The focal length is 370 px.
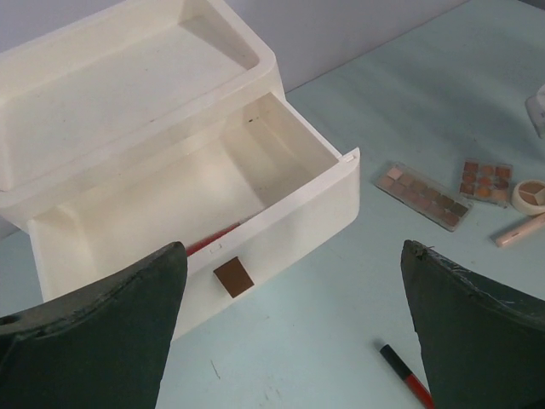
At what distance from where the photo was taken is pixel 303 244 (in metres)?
0.310

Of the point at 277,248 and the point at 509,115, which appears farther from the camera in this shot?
the point at 509,115

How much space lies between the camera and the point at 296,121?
324mm

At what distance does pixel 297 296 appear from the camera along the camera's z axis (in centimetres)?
46.1

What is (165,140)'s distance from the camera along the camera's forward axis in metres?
0.320

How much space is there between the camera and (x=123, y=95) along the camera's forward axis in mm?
369

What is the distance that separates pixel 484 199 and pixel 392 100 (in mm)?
246

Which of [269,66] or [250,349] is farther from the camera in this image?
[250,349]

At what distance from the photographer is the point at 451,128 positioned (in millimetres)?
567

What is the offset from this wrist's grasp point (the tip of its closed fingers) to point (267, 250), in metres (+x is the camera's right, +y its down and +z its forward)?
(-0.012, 0.017, 0.137)

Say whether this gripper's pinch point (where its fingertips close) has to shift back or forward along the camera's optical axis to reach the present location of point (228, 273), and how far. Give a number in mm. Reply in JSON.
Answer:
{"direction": "forward", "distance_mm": 123}

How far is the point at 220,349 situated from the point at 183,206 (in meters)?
0.189

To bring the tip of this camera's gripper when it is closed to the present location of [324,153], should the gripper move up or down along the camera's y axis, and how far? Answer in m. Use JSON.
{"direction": "up", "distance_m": 0.060}

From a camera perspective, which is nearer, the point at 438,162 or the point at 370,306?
the point at 370,306

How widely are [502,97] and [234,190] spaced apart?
500 millimetres

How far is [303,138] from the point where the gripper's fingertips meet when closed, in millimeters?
197

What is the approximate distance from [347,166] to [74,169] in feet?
0.719

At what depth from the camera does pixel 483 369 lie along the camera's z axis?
81mm

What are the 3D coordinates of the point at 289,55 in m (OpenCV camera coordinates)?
(0.033, -0.270, 0.665)

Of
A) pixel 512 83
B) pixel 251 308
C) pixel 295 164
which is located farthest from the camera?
pixel 512 83

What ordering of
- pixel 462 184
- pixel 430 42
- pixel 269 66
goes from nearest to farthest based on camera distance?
pixel 269 66
pixel 462 184
pixel 430 42

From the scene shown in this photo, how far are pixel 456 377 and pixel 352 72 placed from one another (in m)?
0.686

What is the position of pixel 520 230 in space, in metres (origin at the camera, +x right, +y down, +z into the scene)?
(0.311, 0.033, 0.435)

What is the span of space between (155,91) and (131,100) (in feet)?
0.079

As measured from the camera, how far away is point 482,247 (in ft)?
1.453

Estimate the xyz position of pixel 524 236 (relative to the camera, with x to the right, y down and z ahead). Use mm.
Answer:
(320, 40, 439)

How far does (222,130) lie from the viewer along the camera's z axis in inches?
16.13
